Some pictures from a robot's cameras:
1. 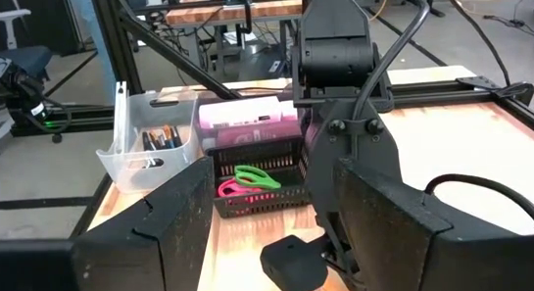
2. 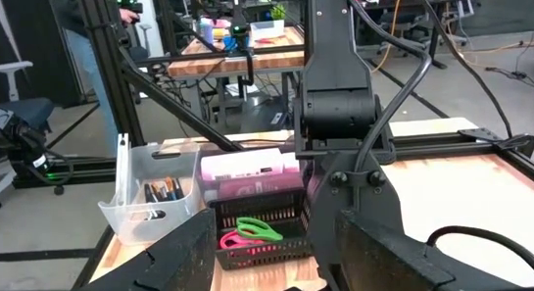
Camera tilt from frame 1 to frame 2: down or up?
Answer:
Up.
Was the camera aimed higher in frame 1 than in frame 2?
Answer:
No.
